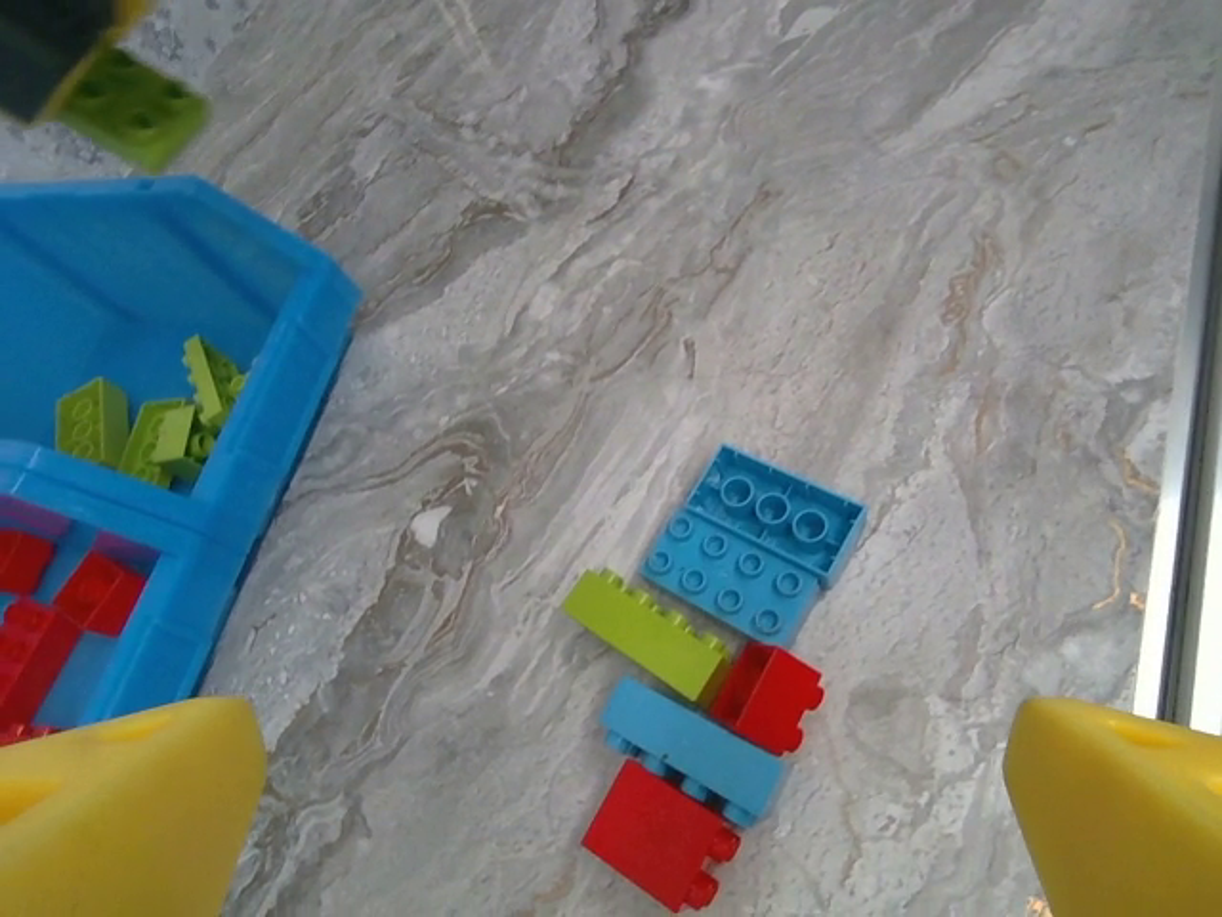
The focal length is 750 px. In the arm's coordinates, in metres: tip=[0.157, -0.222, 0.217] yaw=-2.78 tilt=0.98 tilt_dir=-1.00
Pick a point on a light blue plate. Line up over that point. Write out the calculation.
Light blue plate: at (749, 541)
Spot straight below the gripper: (801, 821)
Error right in the picture ≈ -0.007 m
Error up in the picture ≈ 0.098 m
Picture right, in the arm's axes = (cos(yaw), sin(yaw)) = (cos(-2.78), sin(-2.78)) = (-0.935, -0.354)
Picture up, in the arm's axes = (-sin(yaw), cos(yaw)) = (0.354, -0.935)
Move = error right * picture right + error up * picture up = -0.007 * (-0.935, -0.354) + 0.098 * (0.354, -0.935) = (0.041, -0.089) m
Target = tip + move = (0.157, -0.222) + (0.041, -0.089) = (0.198, -0.311) m
Length of the move = sqrt(0.041^2 + (-0.089)^2) = 0.098 m
Lined up before moving (within 0.02 m)? 0.098 >= 0.02, so no
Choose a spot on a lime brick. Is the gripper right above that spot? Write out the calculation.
Lime brick: at (648, 637)
Spot straight below the gripper: (801, 821)
Error right in the picture ≈ -0.045 m
Error up in the picture ≈ 0.061 m
Picture right, in the arm's axes = (cos(yaw), sin(yaw)) = (cos(-2.78), sin(-2.78)) = (-0.935, -0.354)
Picture up, in the arm's axes = (-sin(yaw), cos(yaw)) = (0.354, -0.935)
Move = error right * picture right + error up * picture up = -0.045 * (-0.935, -0.354) + 0.061 * (0.354, -0.935) = (0.064, -0.041) m
Target = tip + move = (0.157, -0.222) + (0.064, -0.041) = (0.221, -0.263) m
Length of the move = sqrt(0.064^2 + (-0.041)^2) = 0.076 m
Lined up (within 0.02 m)? 0.076 >= 0.02, so no
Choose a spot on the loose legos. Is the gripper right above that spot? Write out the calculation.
Loose legos: at (711, 652)
Spot straight below the gripper: (801, 821)
Error right in the picture ≈ -0.023 m
Error up in the picture ≈ 0.053 m
Picture right, in the arm's axes = (cos(yaw), sin(yaw)) = (cos(-2.78), sin(-2.78)) = (-0.935, -0.354)
Picture up, in the arm's axes = (-sin(yaw), cos(yaw)) = (0.354, -0.935)
Move = error right * picture right + error up * picture up = -0.023 * (-0.935, -0.354) + 0.053 * (0.354, -0.935) = (0.040, -0.041) m
Target = tip + move = (0.157, -0.222) + (0.040, -0.041) = (0.197, -0.263) m
Length of the move = sqrt(0.040^2 + (-0.041)^2) = 0.057 m
Lined up (within 0.02 m)? 0.057 >= 0.02, so no
